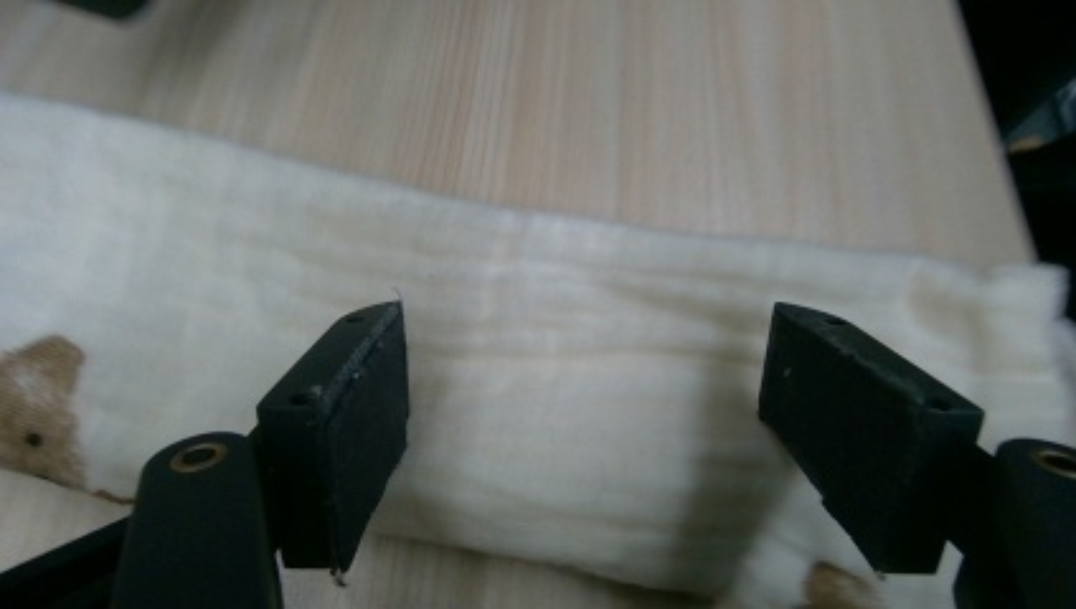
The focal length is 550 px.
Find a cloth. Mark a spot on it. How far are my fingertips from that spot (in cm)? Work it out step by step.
Where the fingertips would meet: pixel (585, 341), depth: about 11.4 cm
Cloth: pixel (595, 463), depth: about 11.1 cm
Ahead = object depth - fingertip depth = 11.1 - 11.4 = -0.3 cm
Right of the fingertips: about 0.2 cm
Down from the fingertips: about 2.5 cm
Distance = sqrt(ahead^2 + right^2 + down^2) = sqrt((-0.3)^2 + 0.2^2 + 2.5^2) = 2.5 cm
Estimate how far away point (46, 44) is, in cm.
14.2
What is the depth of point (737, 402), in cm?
10.8
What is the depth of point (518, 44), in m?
0.151
